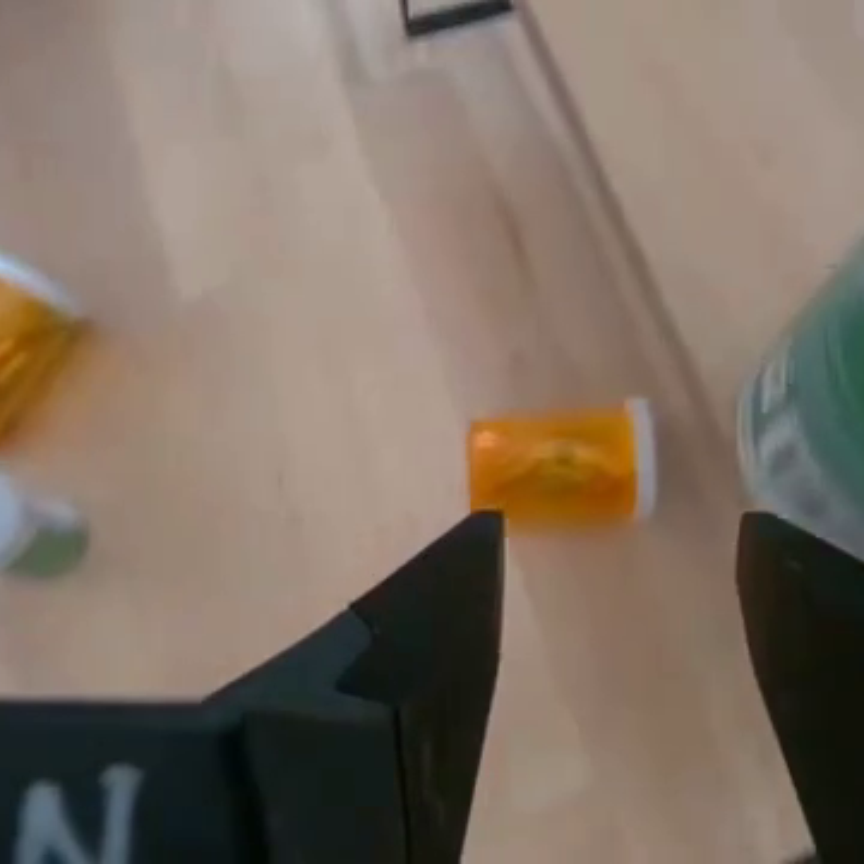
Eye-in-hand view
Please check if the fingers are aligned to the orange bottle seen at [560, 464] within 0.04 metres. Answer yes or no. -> no
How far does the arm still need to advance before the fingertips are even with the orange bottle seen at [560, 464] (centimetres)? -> roughly 16.4 centimetres
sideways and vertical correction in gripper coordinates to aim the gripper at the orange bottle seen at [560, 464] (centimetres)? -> 0.6 centimetres left, then 5.3 centimetres down
